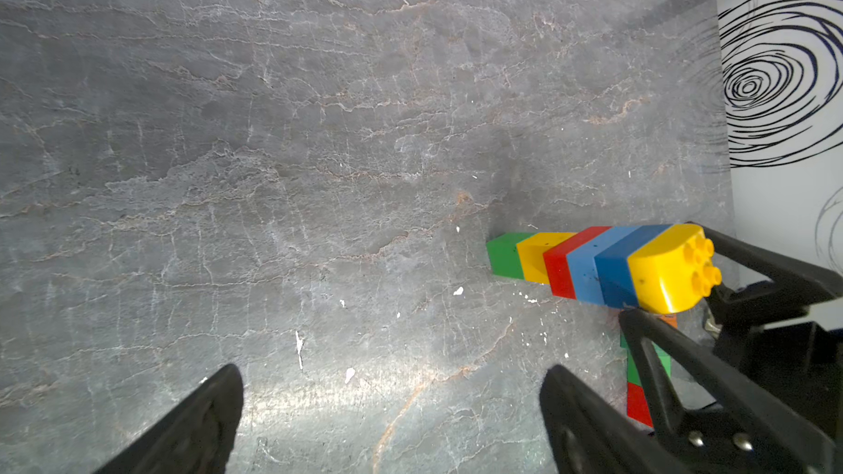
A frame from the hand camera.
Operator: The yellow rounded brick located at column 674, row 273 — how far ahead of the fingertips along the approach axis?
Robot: 7.4 cm
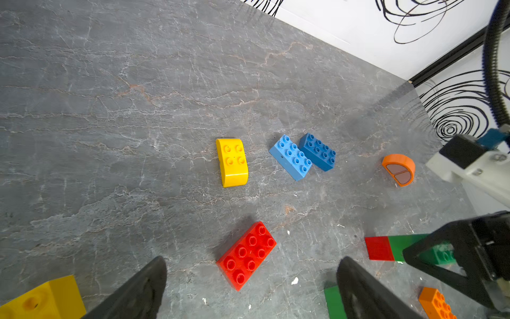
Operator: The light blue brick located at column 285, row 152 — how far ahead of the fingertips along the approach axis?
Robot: 18.3 cm
